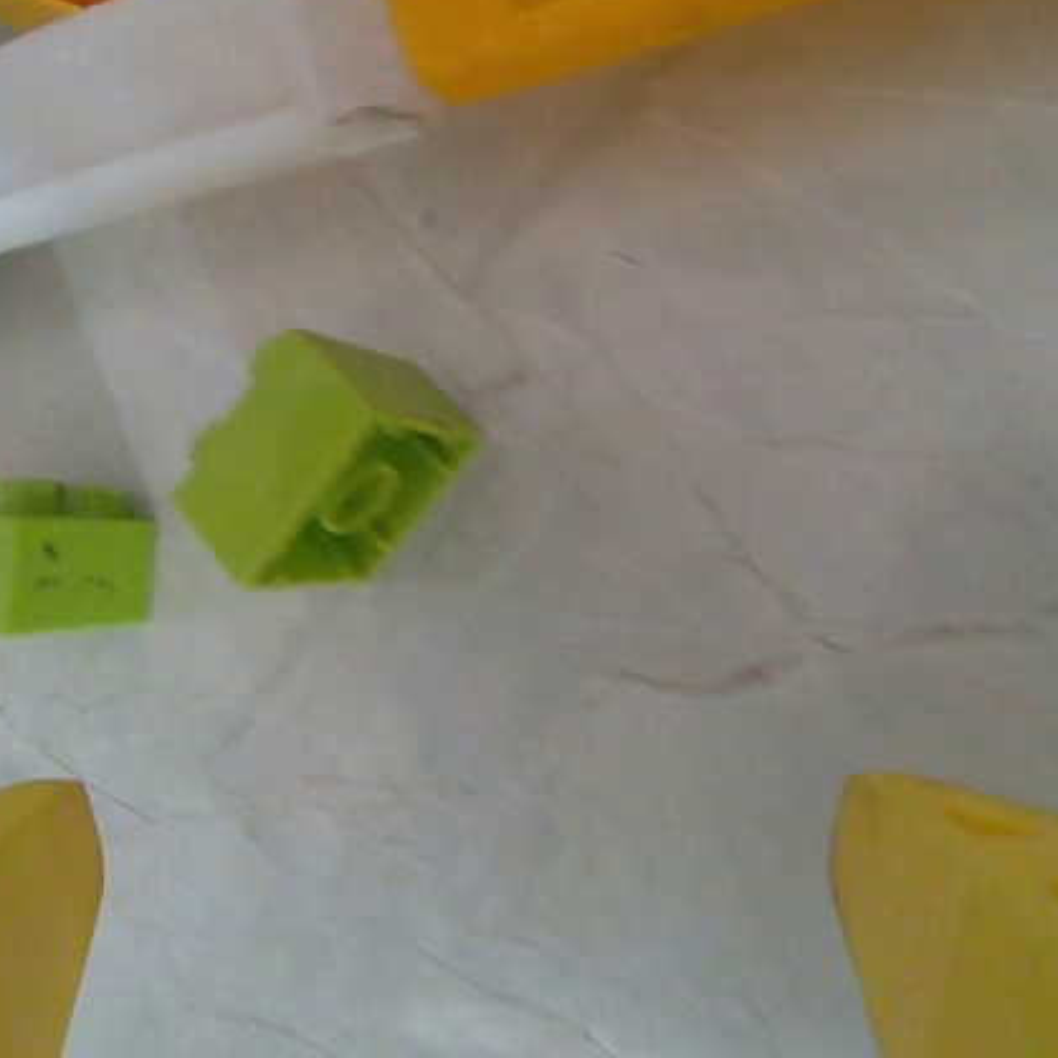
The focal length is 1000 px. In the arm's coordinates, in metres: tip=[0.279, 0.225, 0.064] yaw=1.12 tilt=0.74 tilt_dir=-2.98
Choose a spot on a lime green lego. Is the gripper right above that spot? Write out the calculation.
Lime green lego: pixel (342, 439)
Going straight down, the gripper lands at: (636, 746)
Gap right in the image ≈ -0.027 m
Gap up in the image ≈ 0.041 m
Image right, in the arm's axes = (cos(yaw), sin(yaw)) = (cos(1.12), sin(1.12)) = (0.436, 0.900)
Image up, in the arm's axes = (-sin(yaw), cos(yaw)) = (-0.900, 0.436)
Move = gap right × image right + gap up × image up = -0.027 × (0.436, 0.900) + 0.041 × (-0.900, 0.436) = (-0.049, -0.006) m
Target = tip + move = (0.279, 0.225) + (-0.049, -0.006) = (0.230, 0.219) m
Length of the move = √((-0.049)² + (-0.006)²) = 0.049 m
Lined up (within 0.02 m)? 0.049 ≥ 0.02, so no
